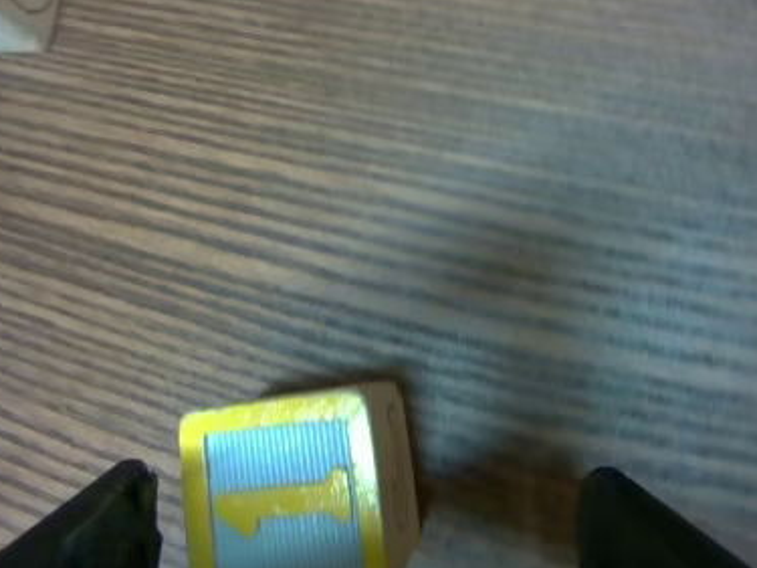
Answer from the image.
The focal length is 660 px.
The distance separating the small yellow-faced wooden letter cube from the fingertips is 0.012 m.
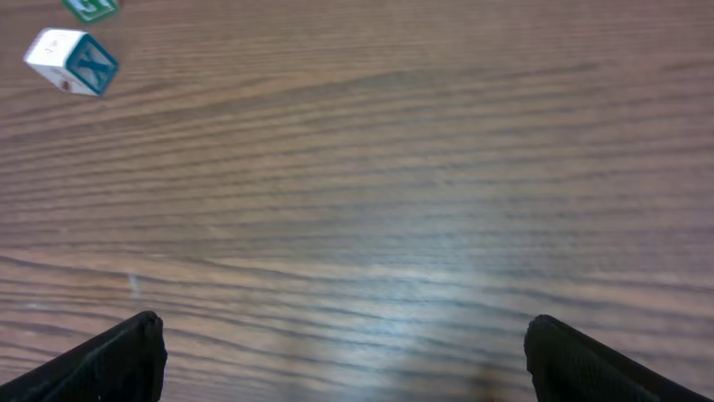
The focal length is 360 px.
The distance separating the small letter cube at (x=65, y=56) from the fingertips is 0.254 m.
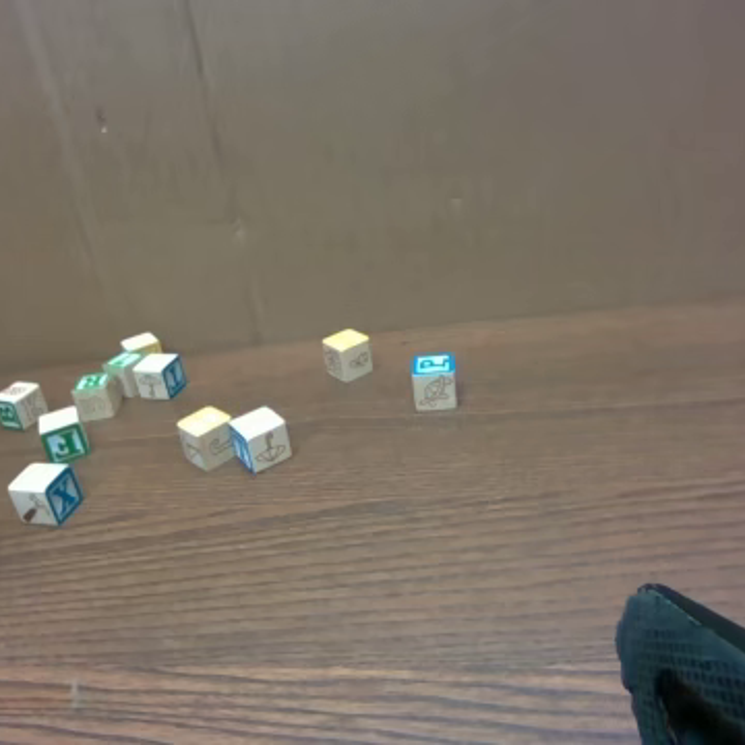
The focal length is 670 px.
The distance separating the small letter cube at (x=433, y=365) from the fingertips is 0.401 m.
